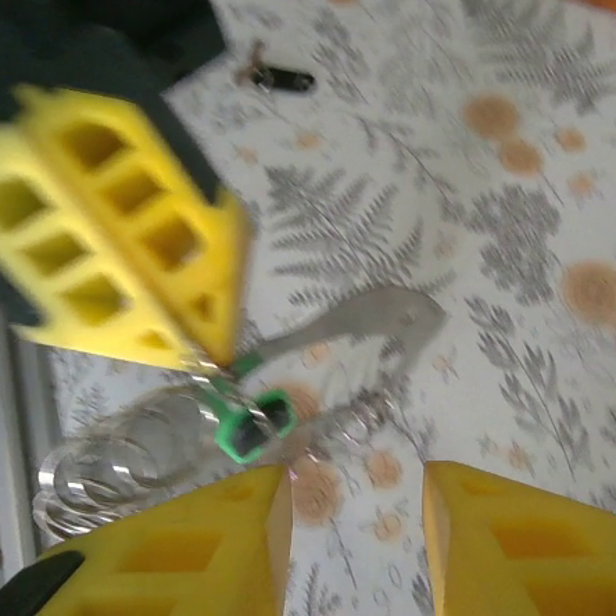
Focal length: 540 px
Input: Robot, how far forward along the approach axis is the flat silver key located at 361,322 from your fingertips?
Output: 0.206 m
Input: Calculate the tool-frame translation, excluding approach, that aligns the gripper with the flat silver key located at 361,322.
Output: right 0.006 m, down 0.082 m
